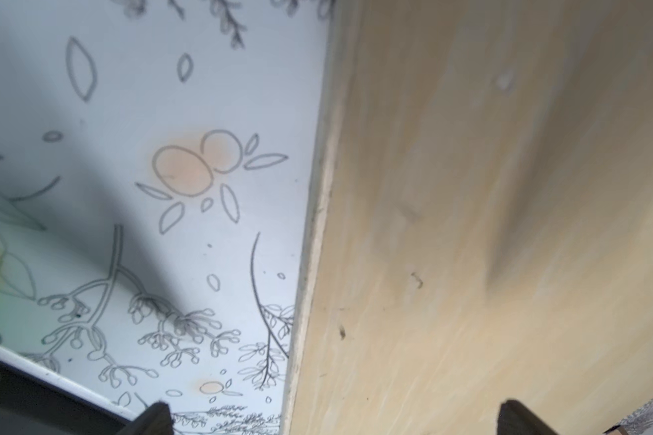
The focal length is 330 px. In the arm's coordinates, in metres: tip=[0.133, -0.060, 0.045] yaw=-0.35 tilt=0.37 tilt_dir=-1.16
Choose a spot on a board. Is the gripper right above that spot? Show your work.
Board: at (556, 214)
Going straight down, the gripper lands at: (311, 330)
Offset right in the picture: about 0.079 m
Offset up in the picture: about 0.033 m
Picture right, in the arm's axes = (cos(yaw), sin(yaw)) = (cos(-0.35), sin(-0.35)) = (0.939, -0.343)
Picture up, in the arm's axes = (-sin(yaw), cos(yaw)) = (0.343, 0.939)
Move = offset right * picture right + offset up * picture up = 0.079 * (0.939, -0.343) + 0.033 * (0.343, 0.939) = (0.085, 0.004) m
New position = tip + move = (0.133, -0.060) + (0.085, 0.004) = (0.218, -0.056) m
Length of the move = sqrt(0.085^2 + 0.004^2) = 0.085 m
Lined up (within 0.02 m)? 0.085 >= 0.02, so no
